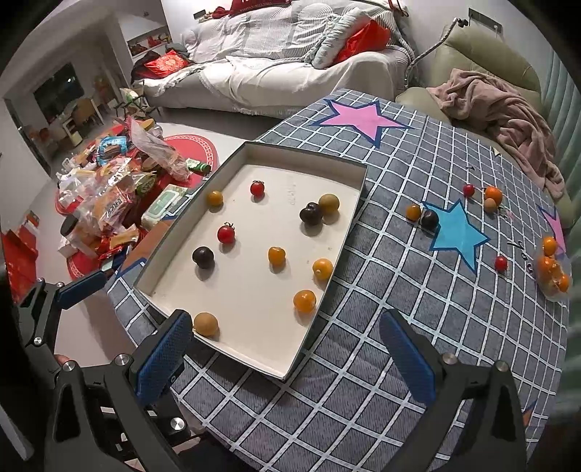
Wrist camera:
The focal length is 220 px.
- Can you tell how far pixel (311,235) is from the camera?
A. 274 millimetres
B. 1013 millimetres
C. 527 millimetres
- A
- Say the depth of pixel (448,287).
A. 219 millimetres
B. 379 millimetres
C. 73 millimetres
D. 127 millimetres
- A
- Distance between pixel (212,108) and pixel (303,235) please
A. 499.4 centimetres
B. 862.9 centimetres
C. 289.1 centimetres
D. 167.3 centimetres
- D
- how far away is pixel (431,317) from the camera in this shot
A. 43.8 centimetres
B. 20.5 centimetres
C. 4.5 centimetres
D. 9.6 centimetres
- B
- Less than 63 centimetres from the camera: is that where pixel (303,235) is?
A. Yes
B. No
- A
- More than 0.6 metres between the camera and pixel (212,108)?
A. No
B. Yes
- B
